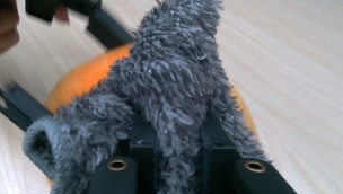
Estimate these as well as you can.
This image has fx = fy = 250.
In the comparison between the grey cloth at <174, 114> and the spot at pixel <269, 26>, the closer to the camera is the grey cloth at <174, 114>.
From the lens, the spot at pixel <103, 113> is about 8.7 cm away.
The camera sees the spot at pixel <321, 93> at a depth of 28.5 cm.
